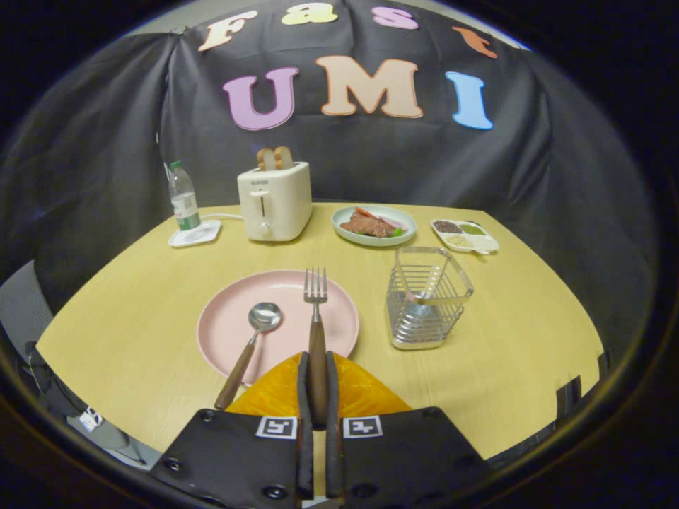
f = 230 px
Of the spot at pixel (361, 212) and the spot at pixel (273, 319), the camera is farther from the spot at pixel (361, 212).
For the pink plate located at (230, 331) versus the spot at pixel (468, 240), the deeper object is the spot at pixel (468, 240).
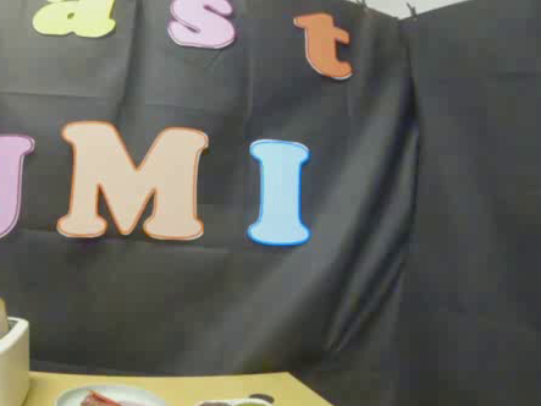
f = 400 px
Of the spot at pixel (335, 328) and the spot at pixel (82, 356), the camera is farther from the spot at pixel (335, 328).
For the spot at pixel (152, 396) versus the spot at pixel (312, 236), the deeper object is the spot at pixel (312, 236).
